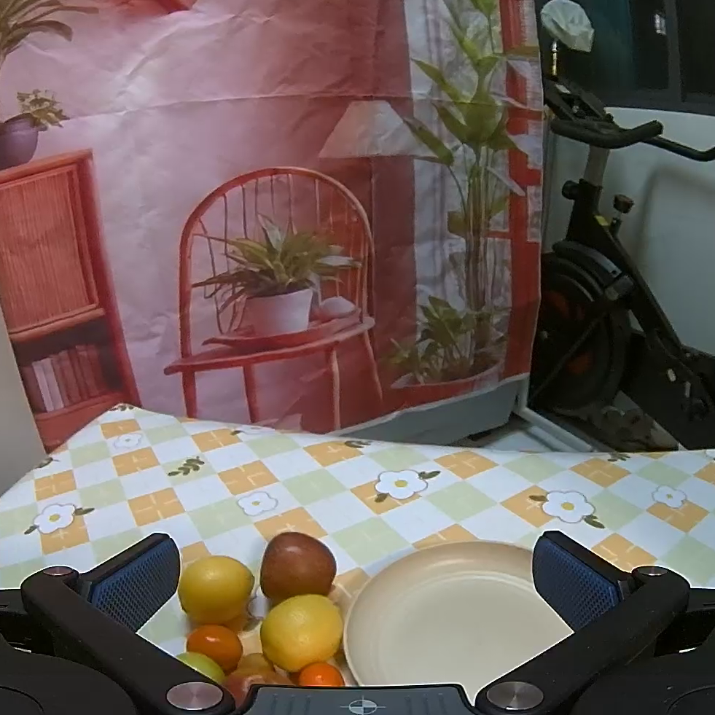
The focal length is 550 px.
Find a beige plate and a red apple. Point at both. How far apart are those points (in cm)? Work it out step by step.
Beige plate: pixel (440, 622), depth ≈ 36.8 cm
Red apple: pixel (298, 563), depth ≈ 36.7 cm
Offset across the image ≈ 11.0 cm
Depth offset = 36.8 − 36.7 = 0.1 cm
Distance = √(offset across the image² + depth offset²) = √(11.0² + 0.1²) = 11.0 cm
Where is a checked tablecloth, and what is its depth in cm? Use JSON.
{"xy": [455, 483], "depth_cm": 53.0}
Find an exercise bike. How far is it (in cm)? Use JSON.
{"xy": [653, 310], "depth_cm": 110.0}
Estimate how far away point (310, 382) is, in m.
1.06
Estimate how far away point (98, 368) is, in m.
0.83
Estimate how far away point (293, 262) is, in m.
0.94
